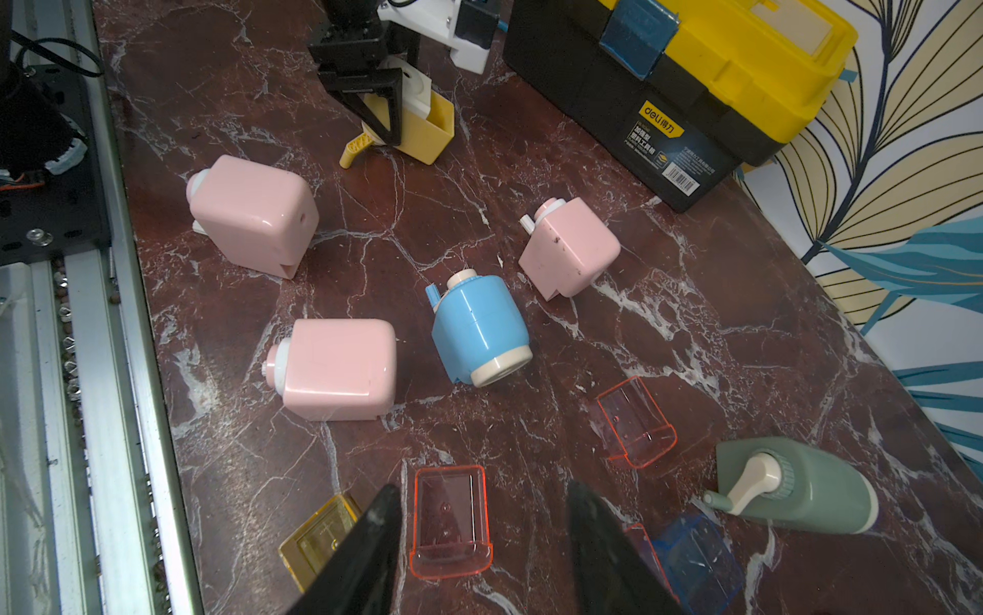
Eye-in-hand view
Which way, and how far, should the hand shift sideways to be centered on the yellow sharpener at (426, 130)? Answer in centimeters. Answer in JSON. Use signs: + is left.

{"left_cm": 6.1}

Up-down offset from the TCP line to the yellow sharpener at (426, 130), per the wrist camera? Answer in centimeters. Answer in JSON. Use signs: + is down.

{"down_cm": -7.7}

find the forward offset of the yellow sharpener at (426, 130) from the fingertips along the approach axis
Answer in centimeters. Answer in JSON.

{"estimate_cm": 32.8}

